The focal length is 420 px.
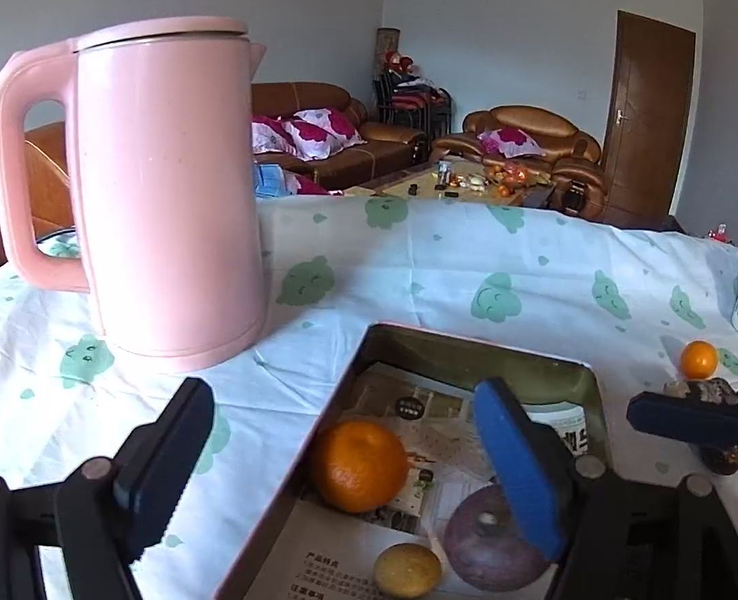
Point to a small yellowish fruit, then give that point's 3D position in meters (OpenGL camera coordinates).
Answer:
(407, 571), at (0.017, -0.111, -0.143)

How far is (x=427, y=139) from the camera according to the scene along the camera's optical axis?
140.27 inches

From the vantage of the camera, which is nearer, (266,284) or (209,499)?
(209,499)

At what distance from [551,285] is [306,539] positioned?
338 mm

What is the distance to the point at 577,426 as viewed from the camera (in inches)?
8.95

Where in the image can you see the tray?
[490,343]

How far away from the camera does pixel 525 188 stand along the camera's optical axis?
6.797 ft

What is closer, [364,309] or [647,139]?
[364,309]

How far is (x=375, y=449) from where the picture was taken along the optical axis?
0.184 metres

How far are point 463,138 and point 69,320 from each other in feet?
11.669

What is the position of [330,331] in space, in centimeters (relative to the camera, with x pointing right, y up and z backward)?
(-2.9, -2.5, -32.0)

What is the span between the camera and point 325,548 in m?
0.169

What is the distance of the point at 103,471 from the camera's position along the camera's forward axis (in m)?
0.067

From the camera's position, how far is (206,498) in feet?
0.604

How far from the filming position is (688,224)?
3052 millimetres

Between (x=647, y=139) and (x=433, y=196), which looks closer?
(x=433, y=196)

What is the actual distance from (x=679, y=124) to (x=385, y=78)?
10.268ft

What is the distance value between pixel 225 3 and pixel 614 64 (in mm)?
3583

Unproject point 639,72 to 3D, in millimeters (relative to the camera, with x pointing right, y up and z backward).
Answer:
(2743, 2181, -3026)
